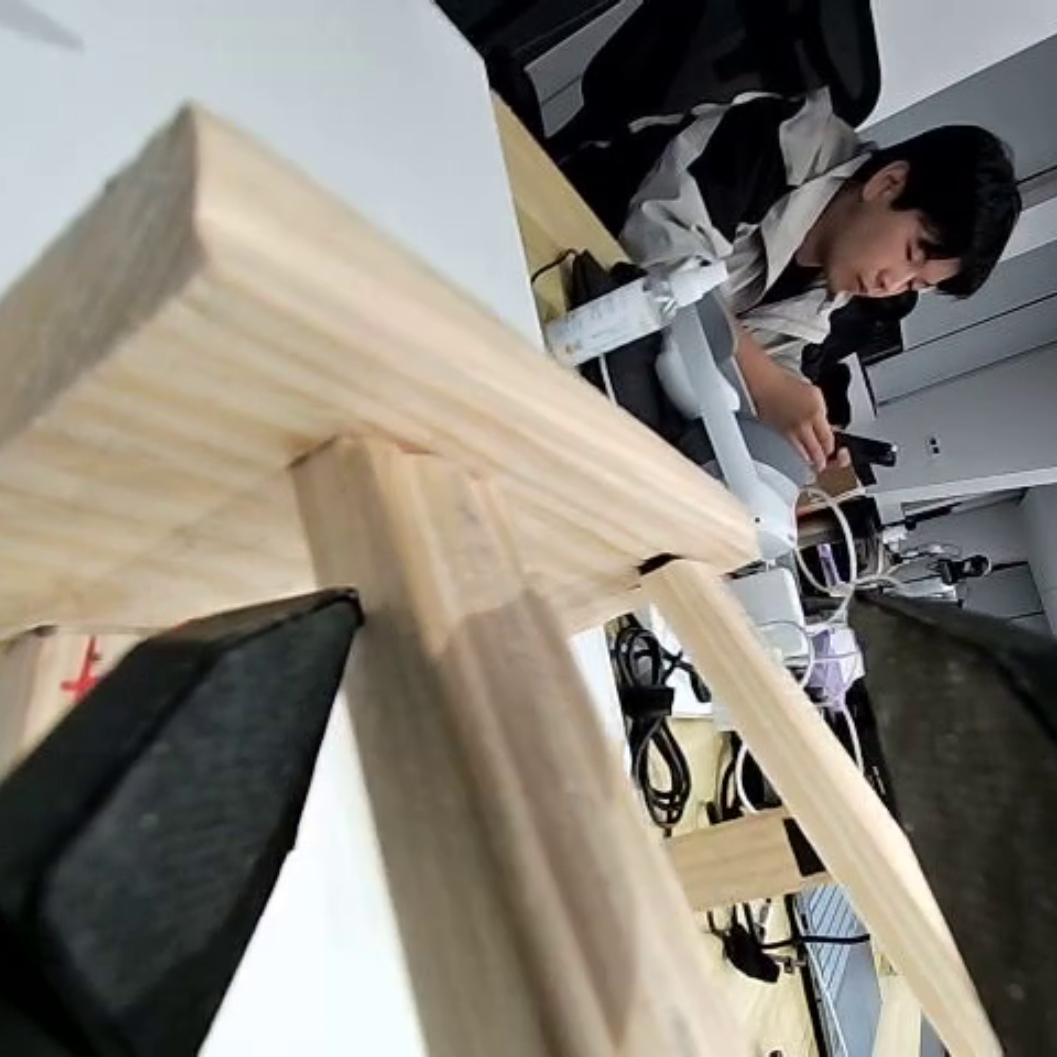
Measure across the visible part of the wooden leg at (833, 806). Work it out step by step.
True size ≈ 2.2 cm
Edge pixels: (803, 827), (867, 784)
Size in pixels = √((867 - 803)² + (827 - 784)²) = 77 px
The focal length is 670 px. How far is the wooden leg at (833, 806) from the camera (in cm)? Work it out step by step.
Distance = focal length × true size / size in pixels = 670 × 2.2 / 77 = 19.1 cm
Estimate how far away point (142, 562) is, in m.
0.12
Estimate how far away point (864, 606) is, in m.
0.09
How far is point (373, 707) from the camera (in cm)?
9.2
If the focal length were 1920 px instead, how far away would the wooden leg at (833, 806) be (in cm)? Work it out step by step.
Distance = focal length × true size / size in pixels = 1920 × 2.2 / 77 = 54.9 cm
